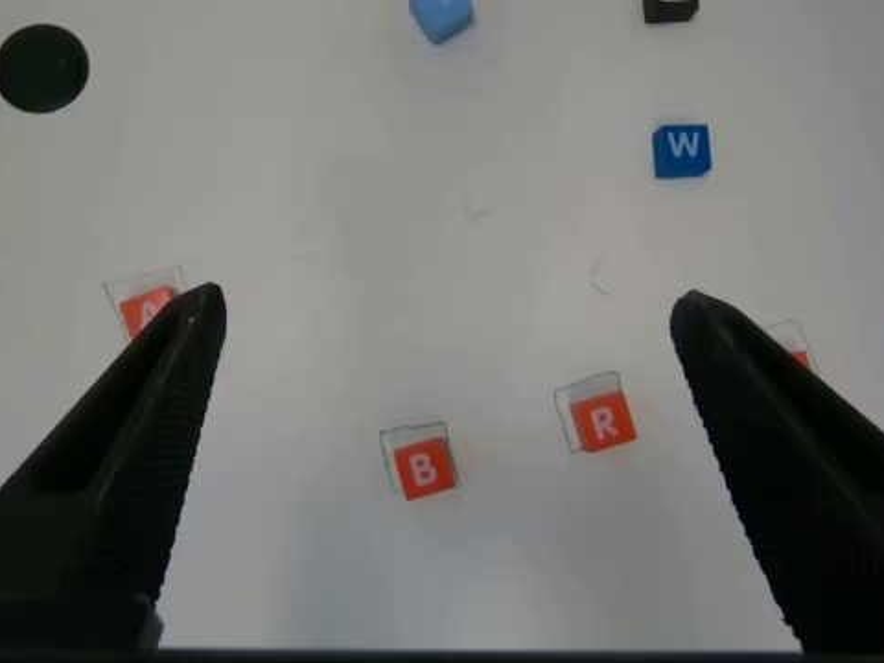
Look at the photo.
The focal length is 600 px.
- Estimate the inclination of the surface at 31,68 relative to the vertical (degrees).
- 89 deg.
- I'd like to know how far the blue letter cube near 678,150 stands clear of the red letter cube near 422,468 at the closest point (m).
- 0.212 m.
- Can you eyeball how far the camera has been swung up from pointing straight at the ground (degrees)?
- 8 deg.
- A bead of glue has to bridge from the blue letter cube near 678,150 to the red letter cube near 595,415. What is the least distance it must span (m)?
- 0.126 m.
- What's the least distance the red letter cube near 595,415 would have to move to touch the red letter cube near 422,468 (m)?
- 0.074 m.
